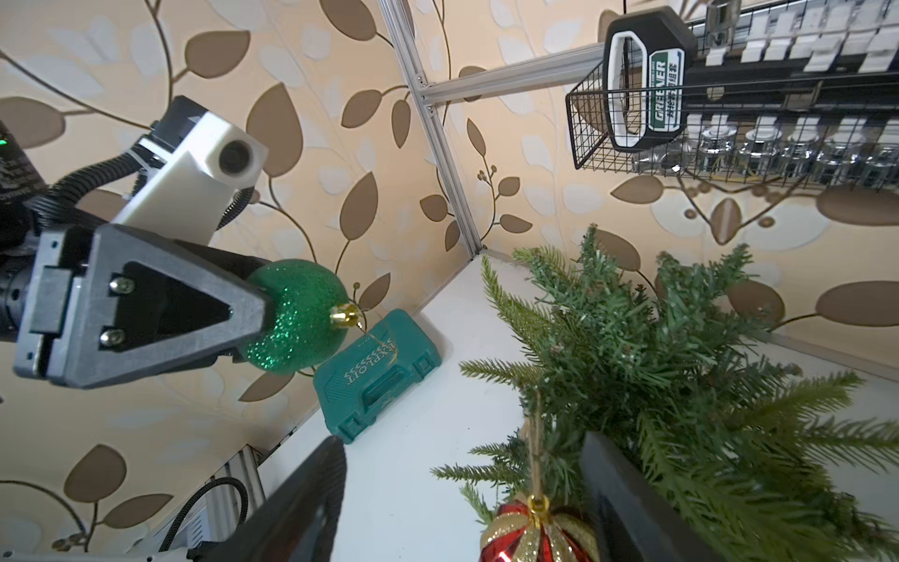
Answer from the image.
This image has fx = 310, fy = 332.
With a tolerance of 40 millimetres, is the gripper pointed at the red ornament?
A. Yes B. No
B. No
With a tolerance of 40 millimetres, is the gripper pointed at the round green glitter bauble?
A. Yes B. No
B. No
Distance from the jaw tips to the red ornament along the approach axis? Roughly is fine.
27 millimetres
Compute the distance along the gripper's forward axis from the finger tips to the round green glitter bauble.
A. 26 millimetres B. 49 millimetres
B. 49 millimetres
